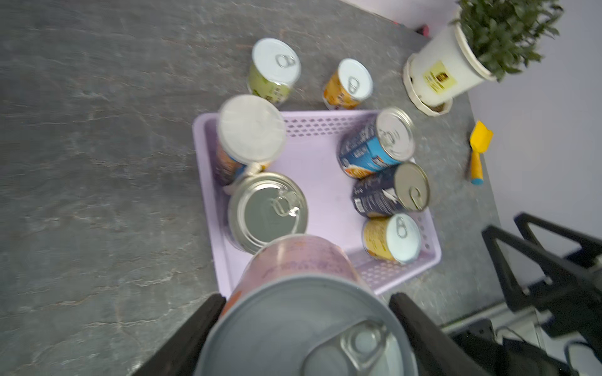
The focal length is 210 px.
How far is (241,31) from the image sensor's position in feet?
1.259

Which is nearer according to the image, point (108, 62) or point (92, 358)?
point (92, 358)

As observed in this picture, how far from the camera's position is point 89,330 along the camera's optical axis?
0.232 metres

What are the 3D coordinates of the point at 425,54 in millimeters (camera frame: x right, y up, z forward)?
(279, 280, 486)

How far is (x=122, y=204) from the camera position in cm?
26.5

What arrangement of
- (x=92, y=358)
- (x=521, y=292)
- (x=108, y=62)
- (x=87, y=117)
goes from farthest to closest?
(x=108, y=62), (x=87, y=117), (x=92, y=358), (x=521, y=292)

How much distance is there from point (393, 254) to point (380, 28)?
52.9 cm

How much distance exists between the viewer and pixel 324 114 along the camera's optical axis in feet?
1.049

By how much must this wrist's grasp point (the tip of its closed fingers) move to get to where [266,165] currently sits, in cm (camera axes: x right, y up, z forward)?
(-3.8, 6.9, 12.0)

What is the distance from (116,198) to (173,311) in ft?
0.495

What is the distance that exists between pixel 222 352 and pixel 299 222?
0.169m

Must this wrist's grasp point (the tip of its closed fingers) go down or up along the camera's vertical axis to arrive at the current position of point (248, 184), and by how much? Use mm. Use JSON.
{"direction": "up", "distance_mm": 51}

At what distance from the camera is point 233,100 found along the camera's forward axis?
19.8 cm

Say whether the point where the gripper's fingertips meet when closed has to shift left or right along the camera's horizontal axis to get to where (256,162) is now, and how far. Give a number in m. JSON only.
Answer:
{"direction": "left", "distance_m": 0.044}

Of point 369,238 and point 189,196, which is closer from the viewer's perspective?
point 189,196

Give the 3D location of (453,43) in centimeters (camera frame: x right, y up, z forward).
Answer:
(30.2, 26.8, 42.6)

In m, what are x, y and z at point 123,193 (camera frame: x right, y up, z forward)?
(-0.229, -0.010, 0.268)

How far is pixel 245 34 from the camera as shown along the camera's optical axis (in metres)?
0.386

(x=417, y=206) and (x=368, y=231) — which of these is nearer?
(x=417, y=206)

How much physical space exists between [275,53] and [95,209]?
310 mm

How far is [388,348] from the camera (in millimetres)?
62

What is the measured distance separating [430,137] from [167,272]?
1.984 feet

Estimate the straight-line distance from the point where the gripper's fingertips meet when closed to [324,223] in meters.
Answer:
0.275

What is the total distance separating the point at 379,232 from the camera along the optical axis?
35.0 centimetres

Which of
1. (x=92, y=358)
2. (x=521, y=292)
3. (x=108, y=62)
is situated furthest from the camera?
(x=108, y=62)

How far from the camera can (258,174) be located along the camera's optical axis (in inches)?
8.79

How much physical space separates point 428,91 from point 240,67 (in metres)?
0.441
